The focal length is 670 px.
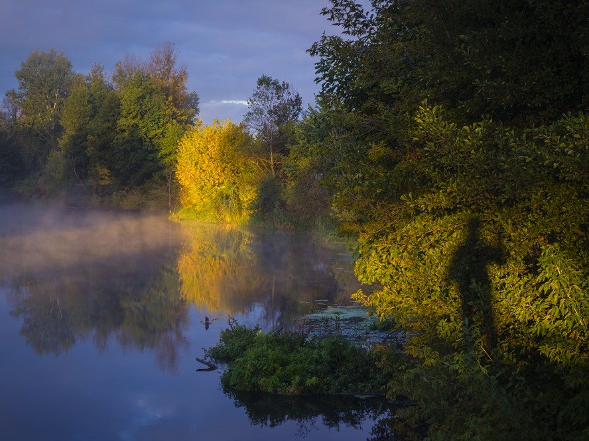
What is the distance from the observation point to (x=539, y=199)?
658 centimetres

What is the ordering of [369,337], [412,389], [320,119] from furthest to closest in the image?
[369,337] > [320,119] > [412,389]

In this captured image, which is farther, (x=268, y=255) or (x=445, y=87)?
(x=268, y=255)

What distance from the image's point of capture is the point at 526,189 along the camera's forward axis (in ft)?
21.6

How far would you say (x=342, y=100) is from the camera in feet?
36.0

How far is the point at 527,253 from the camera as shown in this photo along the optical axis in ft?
22.8

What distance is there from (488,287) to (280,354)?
5090mm

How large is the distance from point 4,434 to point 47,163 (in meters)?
55.4

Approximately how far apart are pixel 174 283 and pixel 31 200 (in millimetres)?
46948

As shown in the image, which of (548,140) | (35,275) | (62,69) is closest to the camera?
(548,140)

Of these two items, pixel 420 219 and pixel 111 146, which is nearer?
pixel 420 219

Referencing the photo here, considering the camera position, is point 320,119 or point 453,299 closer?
point 453,299

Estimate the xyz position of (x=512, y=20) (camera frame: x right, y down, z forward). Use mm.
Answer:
(2381, -2193, 7355)

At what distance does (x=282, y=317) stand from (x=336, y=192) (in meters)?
7.81

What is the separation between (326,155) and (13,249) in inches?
1054

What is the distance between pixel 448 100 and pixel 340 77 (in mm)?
1922

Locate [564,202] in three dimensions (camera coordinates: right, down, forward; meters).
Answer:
(2.58, -0.17, 6.44)

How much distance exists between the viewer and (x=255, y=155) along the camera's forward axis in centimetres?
4228

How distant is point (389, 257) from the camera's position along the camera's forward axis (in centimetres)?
817

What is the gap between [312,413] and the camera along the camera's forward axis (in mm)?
10451

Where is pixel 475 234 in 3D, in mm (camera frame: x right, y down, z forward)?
(1971, 156, 7333)

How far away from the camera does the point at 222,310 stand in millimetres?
18034

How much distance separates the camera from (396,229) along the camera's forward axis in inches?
323
